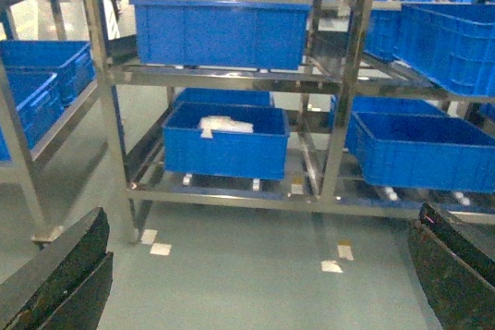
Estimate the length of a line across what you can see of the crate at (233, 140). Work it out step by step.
Physical size ≈ 40.7 cm
Edge pixels: (164, 135), (286, 144)
Size in pixels = √((286 - 164)² + (144 - 135)²) = 122 px
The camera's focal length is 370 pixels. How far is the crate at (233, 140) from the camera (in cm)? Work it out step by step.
Depth = focal length · physical size / size in pixels = 370 · 40.7 / 122 = 123.4 cm
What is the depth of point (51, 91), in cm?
130.3
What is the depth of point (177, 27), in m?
1.00
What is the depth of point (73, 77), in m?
1.48
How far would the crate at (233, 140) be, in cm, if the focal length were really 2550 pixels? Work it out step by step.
Depth = focal length · physical size / size in pixels = 2550 · 40.7 / 122 = 850.7 cm
